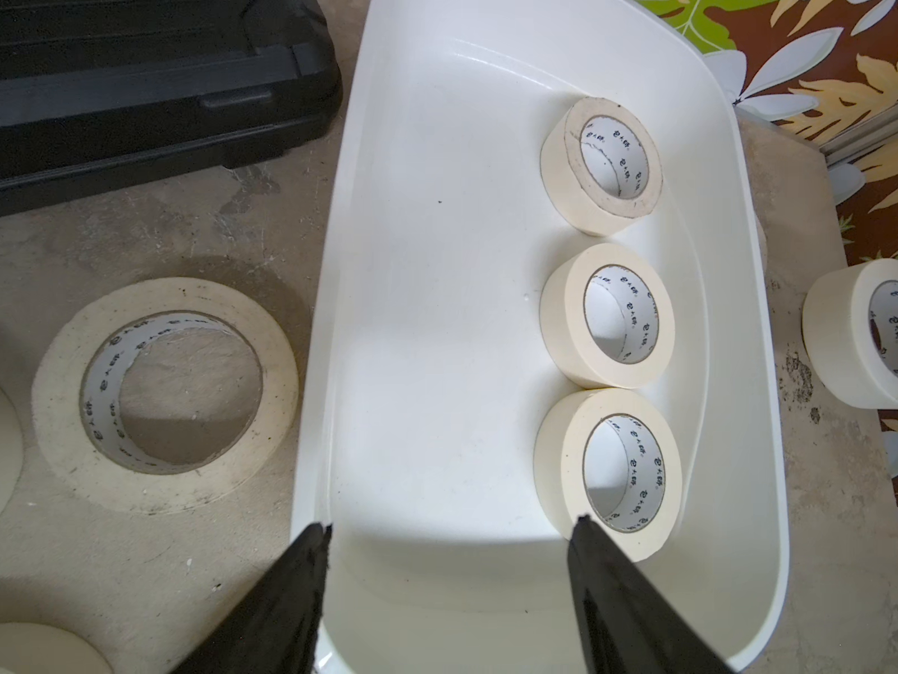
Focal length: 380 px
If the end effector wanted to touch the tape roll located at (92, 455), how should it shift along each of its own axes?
Left 175 millimeters, down 44 millimeters, forward 75 millimeters.

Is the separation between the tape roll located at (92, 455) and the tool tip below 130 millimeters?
No.

